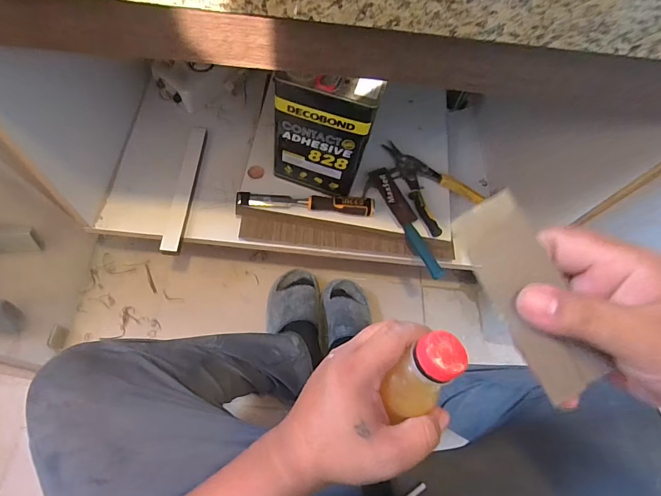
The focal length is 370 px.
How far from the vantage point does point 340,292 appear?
843 mm

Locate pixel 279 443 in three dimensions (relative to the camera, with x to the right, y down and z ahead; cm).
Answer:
(-3.9, 14.2, 26.7)

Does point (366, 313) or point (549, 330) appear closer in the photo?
point (549, 330)

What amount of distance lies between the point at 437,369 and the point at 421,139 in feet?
2.67

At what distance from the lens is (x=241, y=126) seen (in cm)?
88.8

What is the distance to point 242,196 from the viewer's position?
28.81 inches

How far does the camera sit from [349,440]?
248mm

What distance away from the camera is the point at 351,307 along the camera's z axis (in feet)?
2.61

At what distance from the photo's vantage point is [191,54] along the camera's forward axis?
0.37m

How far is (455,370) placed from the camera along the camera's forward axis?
0.780 feet

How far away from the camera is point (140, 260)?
2.769ft

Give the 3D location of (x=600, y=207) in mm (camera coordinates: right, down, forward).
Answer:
(401, -61, 602)

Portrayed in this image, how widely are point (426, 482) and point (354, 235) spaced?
44.9 centimetres

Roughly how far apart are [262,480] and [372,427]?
0.09 metres

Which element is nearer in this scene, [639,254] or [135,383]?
[639,254]

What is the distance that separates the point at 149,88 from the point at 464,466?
1000 millimetres

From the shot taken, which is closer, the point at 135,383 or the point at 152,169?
the point at 135,383

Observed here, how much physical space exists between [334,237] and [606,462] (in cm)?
50.7

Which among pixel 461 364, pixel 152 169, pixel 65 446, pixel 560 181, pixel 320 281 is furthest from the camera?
pixel 320 281

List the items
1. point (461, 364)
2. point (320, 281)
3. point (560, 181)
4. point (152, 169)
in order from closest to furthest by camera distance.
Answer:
point (461, 364), point (560, 181), point (152, 169), point (320, 281)

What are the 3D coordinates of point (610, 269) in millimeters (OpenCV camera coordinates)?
(144, 11, 209)

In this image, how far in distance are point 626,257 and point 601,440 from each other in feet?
1.17

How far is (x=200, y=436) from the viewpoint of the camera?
1.336ft
